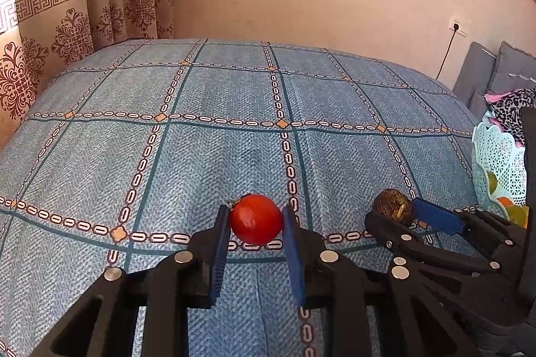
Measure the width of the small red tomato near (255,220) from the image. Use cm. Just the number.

2.5

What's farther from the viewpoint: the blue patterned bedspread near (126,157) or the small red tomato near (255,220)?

blue patterned bedspread

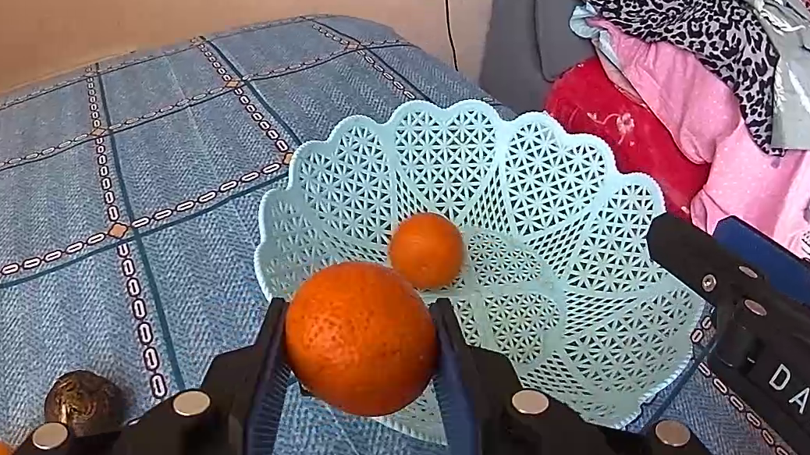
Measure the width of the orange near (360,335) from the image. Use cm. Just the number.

3.3

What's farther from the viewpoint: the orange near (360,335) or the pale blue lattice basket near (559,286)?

pale blue lattice basket

